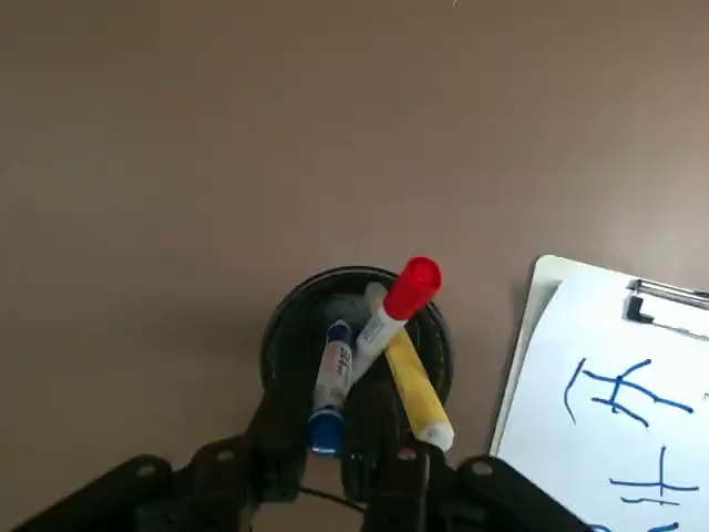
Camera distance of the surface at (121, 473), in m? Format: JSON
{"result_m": 0.092}

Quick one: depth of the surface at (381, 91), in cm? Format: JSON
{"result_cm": 30.0}

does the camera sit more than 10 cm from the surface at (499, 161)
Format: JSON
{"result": true}

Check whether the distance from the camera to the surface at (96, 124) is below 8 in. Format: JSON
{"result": false}

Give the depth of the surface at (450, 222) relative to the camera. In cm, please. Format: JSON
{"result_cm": 29.4}

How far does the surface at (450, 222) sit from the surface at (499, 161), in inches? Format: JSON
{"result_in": 2.1}

